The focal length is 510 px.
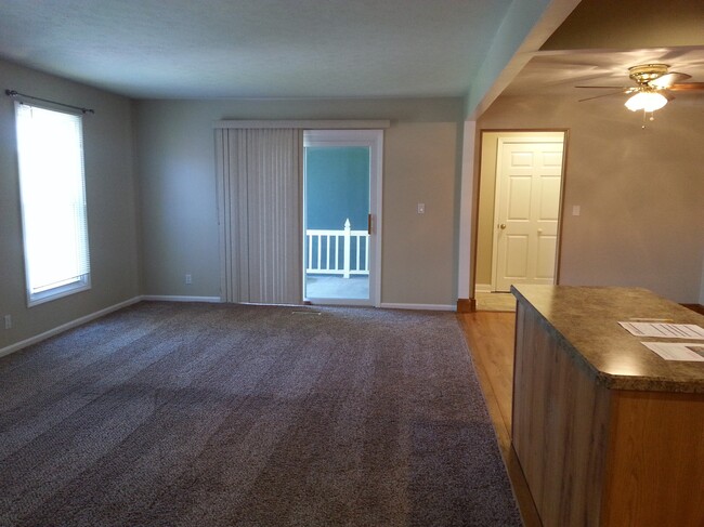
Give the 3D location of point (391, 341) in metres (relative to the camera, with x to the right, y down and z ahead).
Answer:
(0.35, 0.69, 4.52)

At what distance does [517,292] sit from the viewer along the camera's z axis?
8.32 feet

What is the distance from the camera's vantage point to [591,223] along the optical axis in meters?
5.45

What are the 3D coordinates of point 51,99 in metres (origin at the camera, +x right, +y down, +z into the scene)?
(-2.67, -1.46, 4.51)

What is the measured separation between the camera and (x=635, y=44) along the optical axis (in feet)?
9.16

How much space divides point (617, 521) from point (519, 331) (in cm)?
122

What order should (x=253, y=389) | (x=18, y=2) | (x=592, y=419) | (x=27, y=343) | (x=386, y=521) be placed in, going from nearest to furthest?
(x=592, y=419)
(x=386, y=521)
(x=18, y=2)
(x=253, y=389)
(x=27, y=343)

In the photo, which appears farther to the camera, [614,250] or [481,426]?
[614,250]

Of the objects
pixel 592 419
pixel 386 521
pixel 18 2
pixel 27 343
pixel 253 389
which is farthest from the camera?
pixel 27 343

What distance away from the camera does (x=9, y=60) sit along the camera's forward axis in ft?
13.0

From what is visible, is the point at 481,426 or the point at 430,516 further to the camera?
the point at 481,426

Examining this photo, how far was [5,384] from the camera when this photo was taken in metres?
3.46

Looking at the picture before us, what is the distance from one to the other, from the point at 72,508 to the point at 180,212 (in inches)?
167

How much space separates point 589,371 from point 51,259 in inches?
184

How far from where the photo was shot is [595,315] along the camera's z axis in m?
2.04

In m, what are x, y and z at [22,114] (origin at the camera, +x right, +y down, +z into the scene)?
(-2.71, -1.23, 4.18)

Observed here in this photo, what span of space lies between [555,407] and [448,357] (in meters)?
2.21

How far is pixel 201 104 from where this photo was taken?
5777mm

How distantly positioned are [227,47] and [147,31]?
55 centimetres

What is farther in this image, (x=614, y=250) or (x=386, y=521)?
(x=614, y=250)

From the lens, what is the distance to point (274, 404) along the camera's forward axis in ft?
10.4

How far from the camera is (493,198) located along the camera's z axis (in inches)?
261

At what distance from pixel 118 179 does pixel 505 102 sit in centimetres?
425
